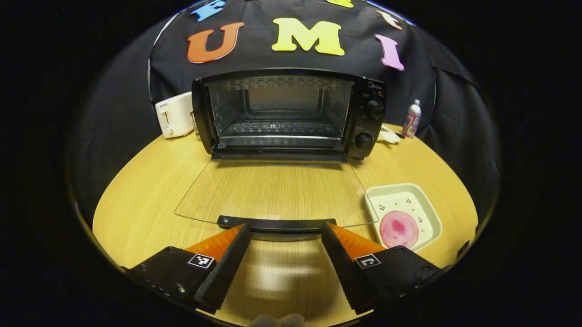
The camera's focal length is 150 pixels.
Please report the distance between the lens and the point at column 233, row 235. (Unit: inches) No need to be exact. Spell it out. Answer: four inches
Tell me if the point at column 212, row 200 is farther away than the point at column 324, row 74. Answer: yes
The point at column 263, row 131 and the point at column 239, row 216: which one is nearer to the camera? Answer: the point at column 239, row 216
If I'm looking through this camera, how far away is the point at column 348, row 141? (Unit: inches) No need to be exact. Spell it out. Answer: nine inches
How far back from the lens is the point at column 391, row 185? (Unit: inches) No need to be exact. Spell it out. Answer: eight inches
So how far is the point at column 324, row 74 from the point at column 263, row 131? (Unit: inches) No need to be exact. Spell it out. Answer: seven inches
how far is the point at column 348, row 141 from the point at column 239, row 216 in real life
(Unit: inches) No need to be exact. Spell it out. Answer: nine inches
